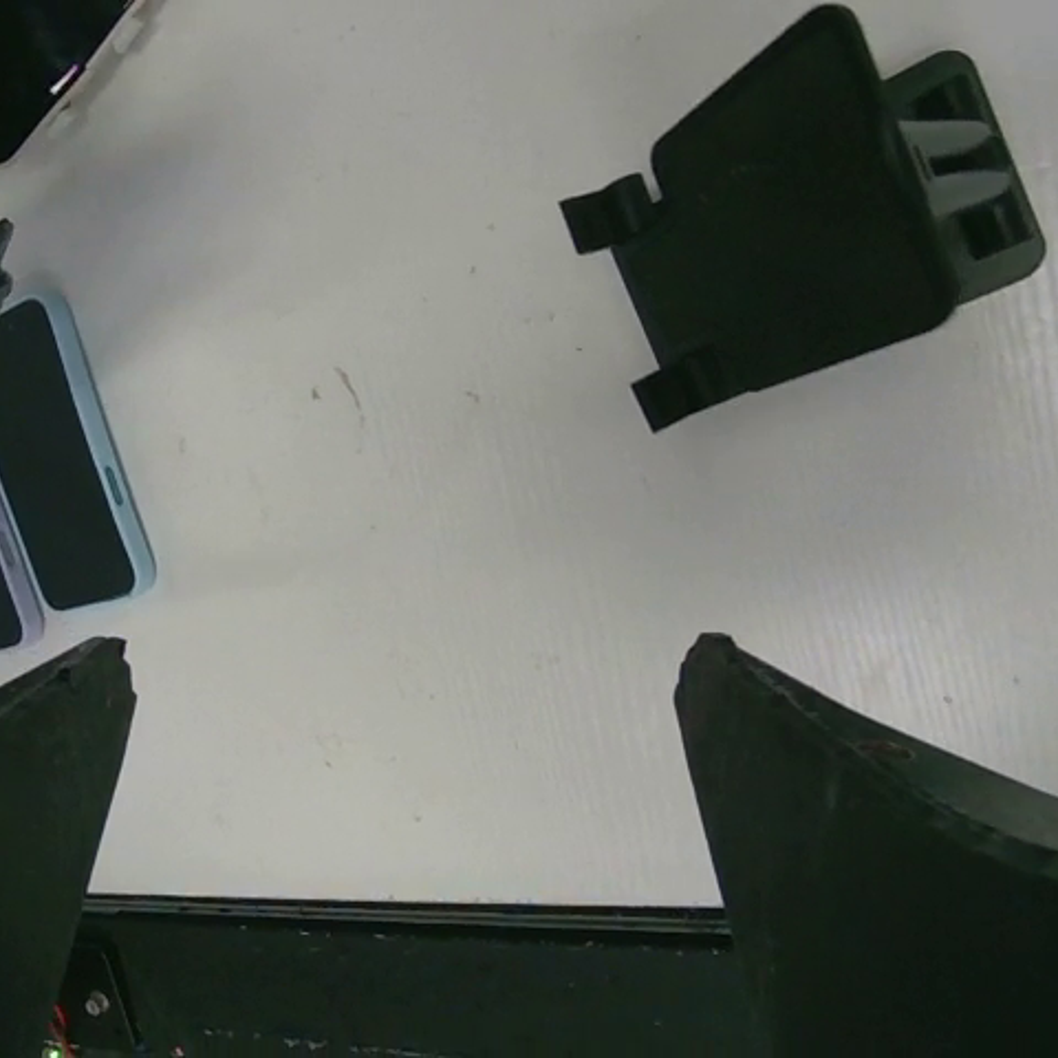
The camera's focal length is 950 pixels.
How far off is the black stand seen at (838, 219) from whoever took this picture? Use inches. Depth: 8.0 inches.
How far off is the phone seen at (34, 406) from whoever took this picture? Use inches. Depth: 18.0 inches.
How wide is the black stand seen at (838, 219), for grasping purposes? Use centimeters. I'd say 6.8 centimeters.
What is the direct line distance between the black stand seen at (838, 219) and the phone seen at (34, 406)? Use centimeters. Roughly 37.5 centimeters in a straight line.
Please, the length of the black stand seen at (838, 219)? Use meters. Somewhere around 0.107 meters.
